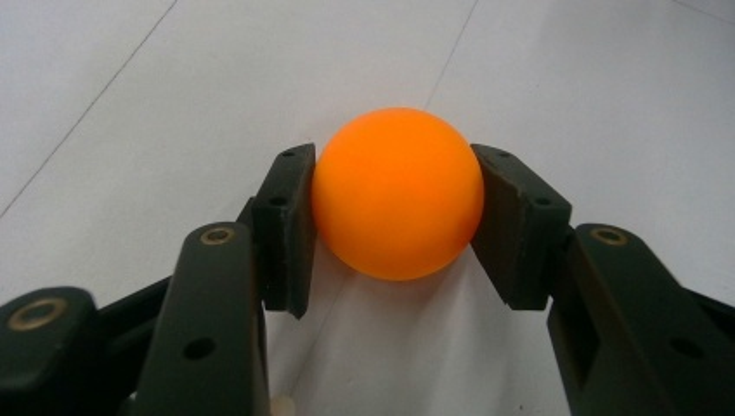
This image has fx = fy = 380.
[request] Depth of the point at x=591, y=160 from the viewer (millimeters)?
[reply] 122
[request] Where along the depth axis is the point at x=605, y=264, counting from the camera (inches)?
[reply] 2.4
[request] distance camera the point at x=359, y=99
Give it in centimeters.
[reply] 12.2
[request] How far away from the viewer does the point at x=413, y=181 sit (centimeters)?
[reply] 6.6
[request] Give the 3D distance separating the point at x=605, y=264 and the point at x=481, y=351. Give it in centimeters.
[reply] 5.1
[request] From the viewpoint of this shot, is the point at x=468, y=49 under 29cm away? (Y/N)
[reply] Y
